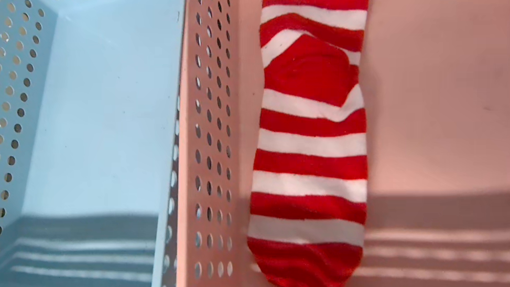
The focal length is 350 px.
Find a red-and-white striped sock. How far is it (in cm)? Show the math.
Position in the image: (308, 187)
Edge pixels: (260, 114), (365, 120)
Size in the image = sqrt((365 - 260)**2 + (120 - 114)**2) = 105 px
Real size ~ 7.1 cm
Distance from the camera = focal length * real size / size in the image = 350 * 7.1 / 105 = 23.7 cm
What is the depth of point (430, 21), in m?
0.247
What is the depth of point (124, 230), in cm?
29.0
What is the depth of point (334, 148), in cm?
23.4
